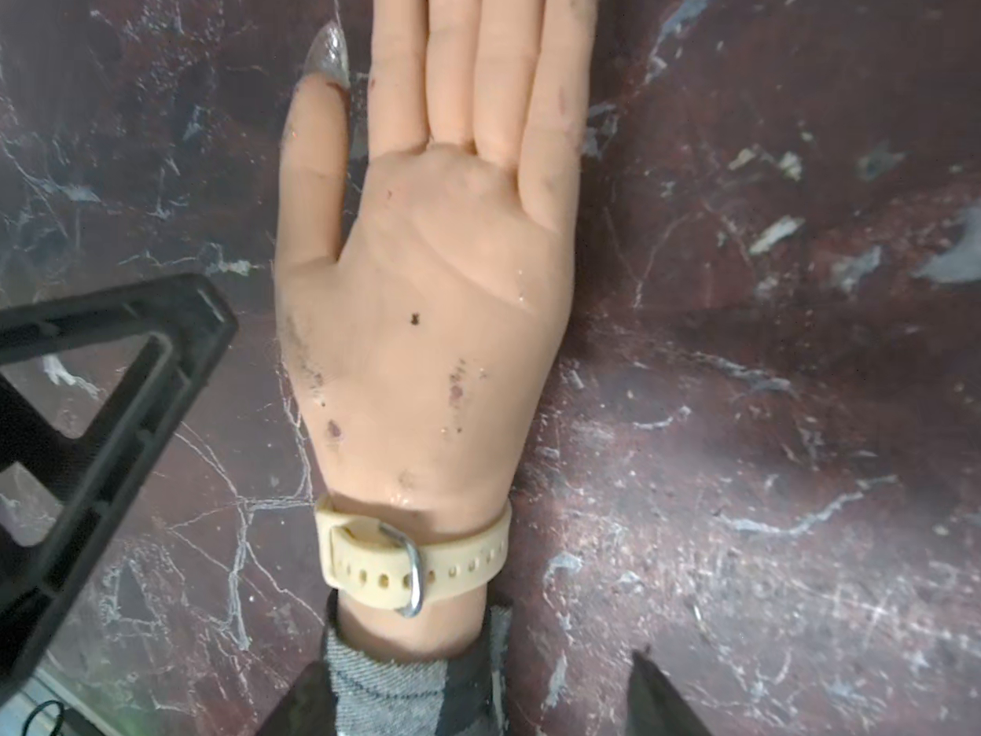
Fingertips to the strap at (x=365, y=561): how far? In millimeters, please.
~53 millimetres
